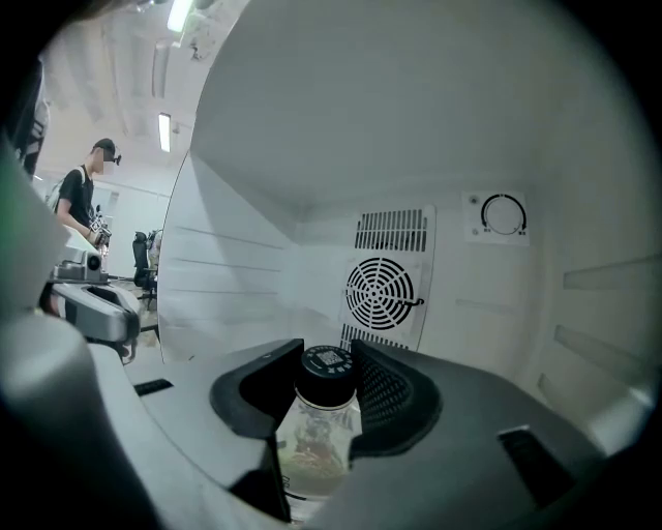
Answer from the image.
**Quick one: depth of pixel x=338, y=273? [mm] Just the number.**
222

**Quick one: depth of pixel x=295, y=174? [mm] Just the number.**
182

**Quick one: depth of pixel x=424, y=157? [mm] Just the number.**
114

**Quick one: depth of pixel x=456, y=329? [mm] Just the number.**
122

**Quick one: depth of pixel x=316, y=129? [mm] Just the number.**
111

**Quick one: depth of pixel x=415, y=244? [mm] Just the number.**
159

